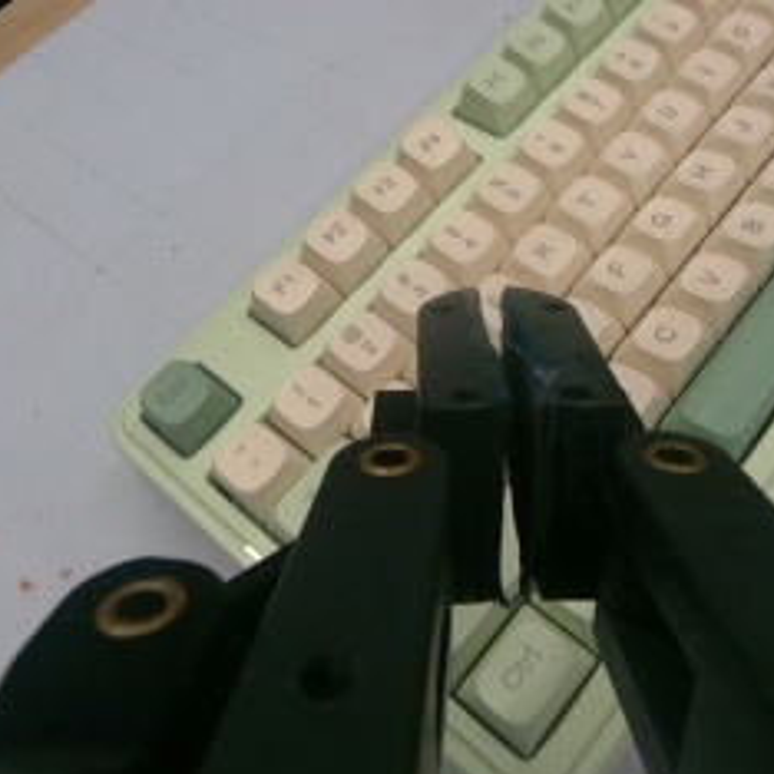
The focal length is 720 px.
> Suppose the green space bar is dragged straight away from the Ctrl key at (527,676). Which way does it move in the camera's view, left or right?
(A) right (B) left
(A) right
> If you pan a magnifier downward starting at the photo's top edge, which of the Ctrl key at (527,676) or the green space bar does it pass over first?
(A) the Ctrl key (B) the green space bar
(B) the green space bar
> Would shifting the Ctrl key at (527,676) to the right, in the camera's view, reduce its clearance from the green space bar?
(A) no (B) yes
(B) yes
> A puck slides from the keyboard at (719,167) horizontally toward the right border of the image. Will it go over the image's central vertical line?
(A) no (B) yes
(A) no
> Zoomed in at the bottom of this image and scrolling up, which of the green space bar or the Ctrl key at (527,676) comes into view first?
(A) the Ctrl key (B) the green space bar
(A) the Ctrl key
